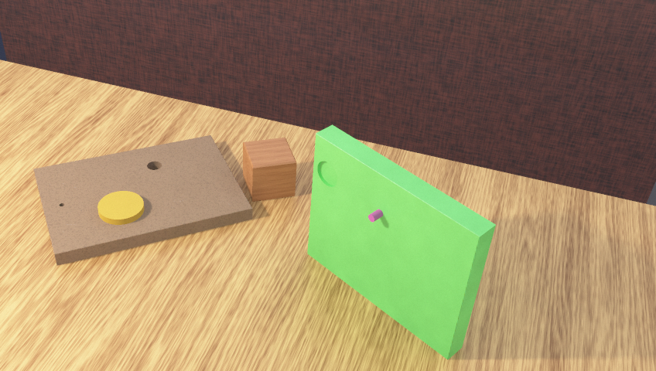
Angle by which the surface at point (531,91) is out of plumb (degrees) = 0
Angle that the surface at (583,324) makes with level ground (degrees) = 0
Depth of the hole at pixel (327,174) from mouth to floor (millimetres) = 3
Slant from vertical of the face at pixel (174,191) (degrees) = 90
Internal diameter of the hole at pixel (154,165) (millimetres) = 16
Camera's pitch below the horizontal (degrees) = 38
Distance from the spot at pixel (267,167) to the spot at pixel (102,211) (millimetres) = 177
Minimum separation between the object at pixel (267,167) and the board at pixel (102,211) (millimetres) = 9
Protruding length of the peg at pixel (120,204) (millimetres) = 7
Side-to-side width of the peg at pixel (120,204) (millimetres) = 47
